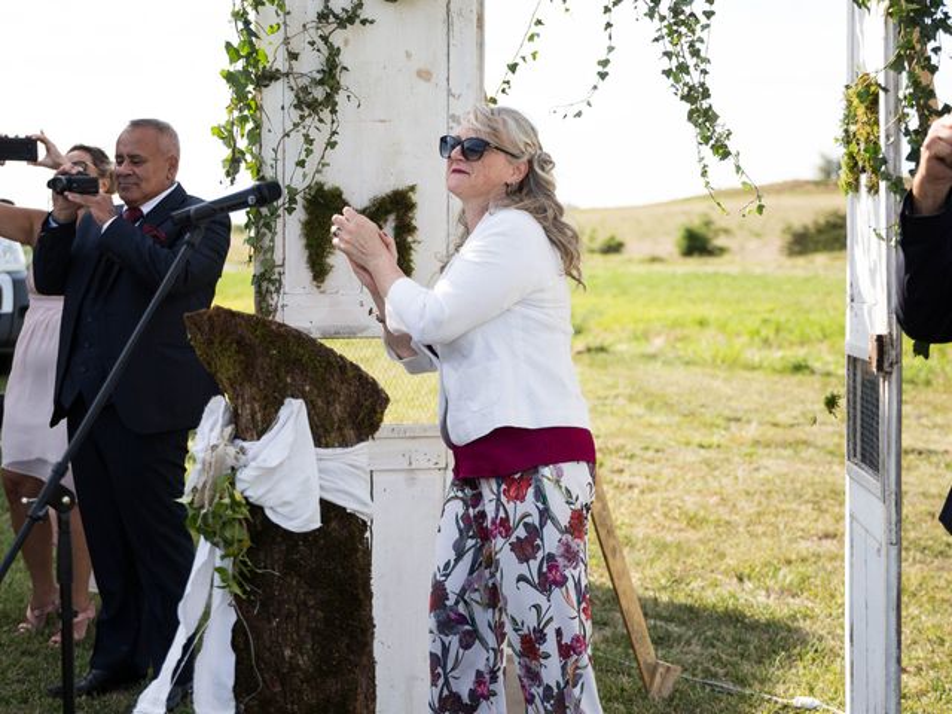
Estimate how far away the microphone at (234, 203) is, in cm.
326.4
